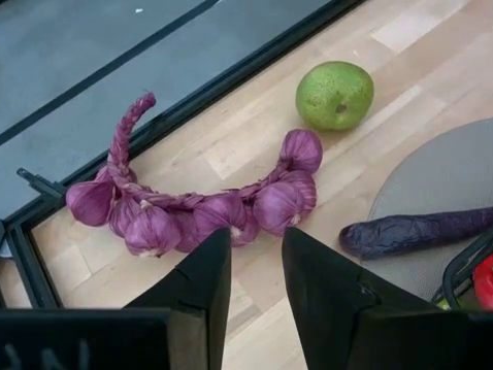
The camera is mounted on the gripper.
Input: Right or left? Which way must the green pear be moved for it to appear horizontally centred in the photo?
a. left
b. right
Output: a
Input: From the viewpoint of the camera, is the green pear to the right or left of the dark purple long vegetable?
a. left
b. right
Output: a
Input: Moving the dark purple long vegetable toward the green pear: up or down, as seen in the picture?
a. up
b. down
Output: a
Input: Would the green pear turn out narrow enough for fingers spreading to 4 centimetres?
a. Yes
b. No
Output: b
